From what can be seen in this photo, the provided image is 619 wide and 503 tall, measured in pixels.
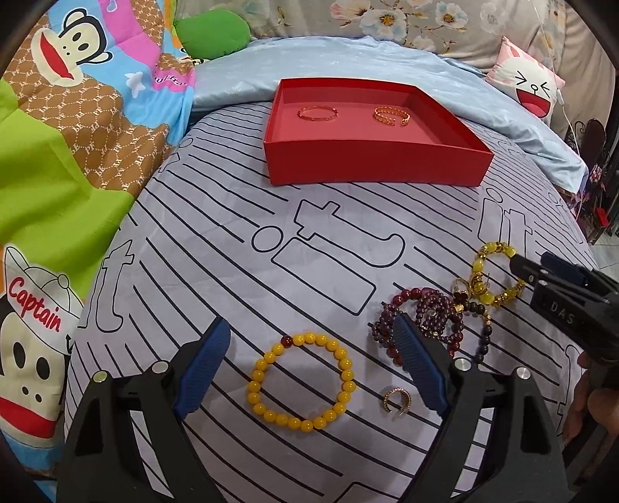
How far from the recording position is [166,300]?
157 millimetres

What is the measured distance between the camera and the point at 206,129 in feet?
1.04

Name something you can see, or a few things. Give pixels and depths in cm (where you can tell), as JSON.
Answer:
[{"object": "green cushion", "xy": [211, 33]}, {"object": "yellow crystal bracelet", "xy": [495, 274]}, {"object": "yellow bead bracelet", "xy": [303, 382]}, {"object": "light blue duvet", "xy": [348, 58], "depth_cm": 50.2}, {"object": "cartoon monkey blanket", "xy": [77, 115]}, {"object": "gold chain cuff", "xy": [391, 115]}]

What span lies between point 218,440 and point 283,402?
5.1 cm

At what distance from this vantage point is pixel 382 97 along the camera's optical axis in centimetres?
34.7

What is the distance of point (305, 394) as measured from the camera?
12.4cm

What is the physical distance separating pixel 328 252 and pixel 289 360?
0.09 m

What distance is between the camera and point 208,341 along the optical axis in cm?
9.0

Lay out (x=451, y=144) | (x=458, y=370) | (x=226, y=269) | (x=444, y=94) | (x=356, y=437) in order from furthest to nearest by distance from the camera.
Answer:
(x=444, y=94), (x=451, y=144), (x=226, y=269), (x=356, y=437), (x=458, y=370)

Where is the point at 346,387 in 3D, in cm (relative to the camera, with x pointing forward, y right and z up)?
(12.3, 2.2, -8.0)

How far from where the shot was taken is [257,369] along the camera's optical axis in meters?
0.13

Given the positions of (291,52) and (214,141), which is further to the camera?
(291,52)

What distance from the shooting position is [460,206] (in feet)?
0.68

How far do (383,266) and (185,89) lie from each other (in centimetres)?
48.0

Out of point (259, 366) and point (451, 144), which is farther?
point (451, 144)

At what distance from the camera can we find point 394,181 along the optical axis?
8.79 inches

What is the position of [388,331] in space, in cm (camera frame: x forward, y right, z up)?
(13.9, 5.0, -5.1)

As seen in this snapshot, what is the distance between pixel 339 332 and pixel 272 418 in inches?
2.72
